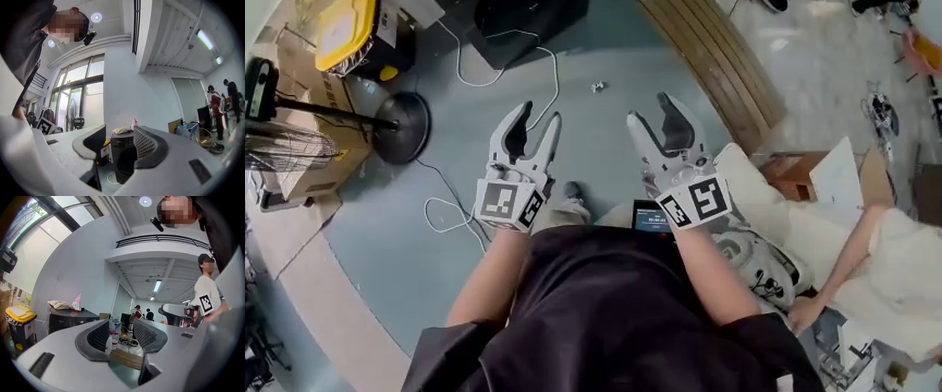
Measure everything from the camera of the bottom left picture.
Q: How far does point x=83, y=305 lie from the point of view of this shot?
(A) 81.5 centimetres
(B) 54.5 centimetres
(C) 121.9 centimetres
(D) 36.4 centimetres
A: C
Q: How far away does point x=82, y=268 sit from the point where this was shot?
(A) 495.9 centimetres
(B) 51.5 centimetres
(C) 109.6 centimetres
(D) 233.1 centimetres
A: C
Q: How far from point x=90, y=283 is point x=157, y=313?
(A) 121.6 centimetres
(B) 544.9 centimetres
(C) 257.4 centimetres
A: B
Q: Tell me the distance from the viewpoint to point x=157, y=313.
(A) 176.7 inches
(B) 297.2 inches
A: A
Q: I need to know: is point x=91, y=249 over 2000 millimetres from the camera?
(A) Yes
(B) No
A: B
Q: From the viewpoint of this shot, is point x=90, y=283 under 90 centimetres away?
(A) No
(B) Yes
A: A
